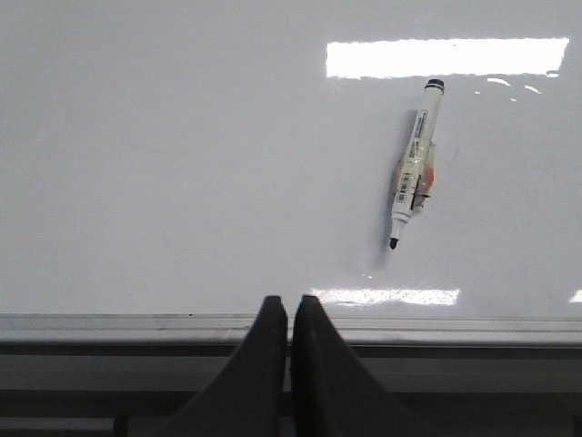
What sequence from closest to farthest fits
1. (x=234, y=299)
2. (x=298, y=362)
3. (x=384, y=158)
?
(x=298, y=362), (x=234, y=299), (x=384, y=158)

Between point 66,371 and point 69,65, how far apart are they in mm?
240

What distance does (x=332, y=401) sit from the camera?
0.070m

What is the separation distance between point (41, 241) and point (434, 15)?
1.212 feet

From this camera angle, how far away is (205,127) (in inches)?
14.28

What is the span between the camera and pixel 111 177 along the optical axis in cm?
34.9

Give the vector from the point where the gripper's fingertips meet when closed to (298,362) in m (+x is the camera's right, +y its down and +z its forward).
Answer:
(0.002, 0.002, -0.020)

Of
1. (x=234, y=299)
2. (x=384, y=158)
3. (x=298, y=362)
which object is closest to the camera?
(x=298, y=362)

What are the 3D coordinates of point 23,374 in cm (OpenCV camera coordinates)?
(-19.6, 12.7, 33.1)

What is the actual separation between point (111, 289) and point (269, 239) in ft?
0.394

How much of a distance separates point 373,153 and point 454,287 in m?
0.119

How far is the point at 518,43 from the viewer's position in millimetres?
390

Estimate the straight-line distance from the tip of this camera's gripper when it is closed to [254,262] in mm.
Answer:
223

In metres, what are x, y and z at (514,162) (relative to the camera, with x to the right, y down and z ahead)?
(0.179, -0.030, 0.364)

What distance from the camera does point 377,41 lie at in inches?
15.25

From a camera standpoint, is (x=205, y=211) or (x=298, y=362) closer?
(x=298, y=362)

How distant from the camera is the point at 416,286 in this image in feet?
1.106

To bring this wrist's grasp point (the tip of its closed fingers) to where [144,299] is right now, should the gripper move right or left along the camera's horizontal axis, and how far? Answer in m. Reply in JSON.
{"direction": "left", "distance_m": 0.106}

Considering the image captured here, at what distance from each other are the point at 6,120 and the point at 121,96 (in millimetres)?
90

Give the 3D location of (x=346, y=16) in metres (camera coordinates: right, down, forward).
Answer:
(0.047, -0.159, 0.392)

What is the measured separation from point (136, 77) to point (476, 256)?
0.306m

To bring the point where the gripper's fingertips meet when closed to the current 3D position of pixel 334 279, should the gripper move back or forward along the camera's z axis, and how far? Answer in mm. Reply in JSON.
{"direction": "forward", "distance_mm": 220}

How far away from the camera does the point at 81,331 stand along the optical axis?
31.8 centimetres

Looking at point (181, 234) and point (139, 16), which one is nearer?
point (181, 234)

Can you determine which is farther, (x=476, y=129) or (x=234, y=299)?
(x=476, y=129)

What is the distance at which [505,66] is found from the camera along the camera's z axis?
1.262 feet

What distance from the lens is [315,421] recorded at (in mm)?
68
